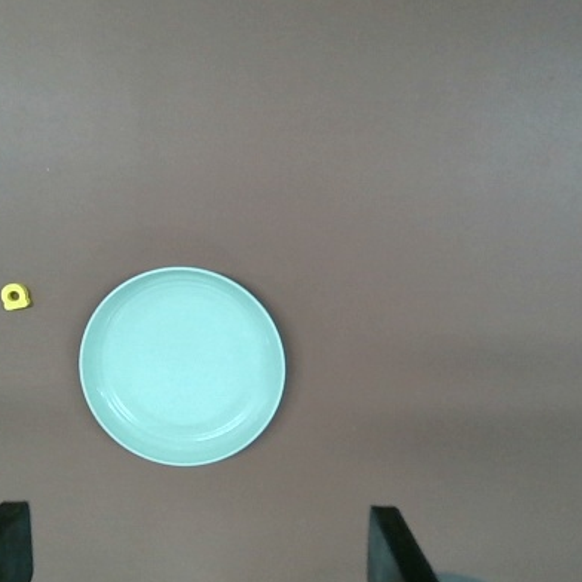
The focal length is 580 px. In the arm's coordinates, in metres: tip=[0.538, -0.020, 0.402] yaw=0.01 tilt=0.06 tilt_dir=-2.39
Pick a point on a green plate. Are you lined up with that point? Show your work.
Green plate: pixel (183, 368)
Where the gripper would land: (245, 307)
Error right in the image: about -0.063 m
Error up in the image: about -0.062 m
Image right, in the arm's axes = (cos(yaw), sin(yaw)) = (cos(0.01), sin(0.01)) = (1.000, 0.010)
Image up, in the arm's axes = (-sin(yaw), cos(yaw)) = (-0.010, 1.000)
Move = error right * image right + error up * image up = -0.063 * (1.000, 0.010) + (-0.062) * (-0.010, 1.000) = (-0.062, -0.063) m
New position = tip + move = (0.538, -0.020) + (-0.062, -0.063) = (0.476, -0.083) m
Length of the move = sqrt((-0.062)^2 + (-0.063)^2) = 0.088 m
Lined up (within 0.02 m)? 0.088 >= 0.02, so no
